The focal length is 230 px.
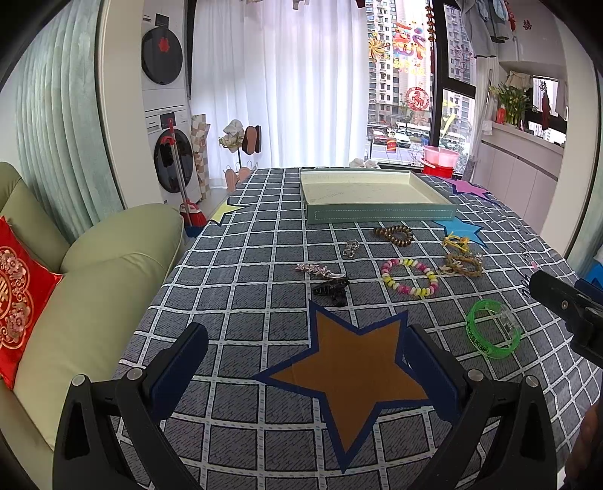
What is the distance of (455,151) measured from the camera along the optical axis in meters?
1.858

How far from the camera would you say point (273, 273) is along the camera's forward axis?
0.912 ft

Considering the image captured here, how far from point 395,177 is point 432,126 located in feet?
6.330

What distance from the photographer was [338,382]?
0.167m

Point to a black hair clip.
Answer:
(332, 288)

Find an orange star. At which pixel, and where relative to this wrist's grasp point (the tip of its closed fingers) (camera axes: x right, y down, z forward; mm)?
(351, 373), offset (39, 61, 43)

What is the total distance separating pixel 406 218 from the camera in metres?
0.377

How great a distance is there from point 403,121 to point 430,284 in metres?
2.209

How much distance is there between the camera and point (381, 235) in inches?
13.06

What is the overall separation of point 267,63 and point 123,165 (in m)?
1.522

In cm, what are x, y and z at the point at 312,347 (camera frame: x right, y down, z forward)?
(0.8, 8.0, 19.7)

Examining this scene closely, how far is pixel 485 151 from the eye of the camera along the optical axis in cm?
155.5

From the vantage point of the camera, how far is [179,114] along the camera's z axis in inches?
53.16

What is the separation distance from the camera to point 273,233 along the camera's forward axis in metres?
0.354

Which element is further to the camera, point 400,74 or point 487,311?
point 400,74

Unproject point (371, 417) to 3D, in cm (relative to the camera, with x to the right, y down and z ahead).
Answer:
(5.1, 12.1, 14.0)

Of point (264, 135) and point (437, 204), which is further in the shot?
point (264, 135)

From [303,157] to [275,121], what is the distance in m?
0.419

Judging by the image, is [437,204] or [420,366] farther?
[437,204]
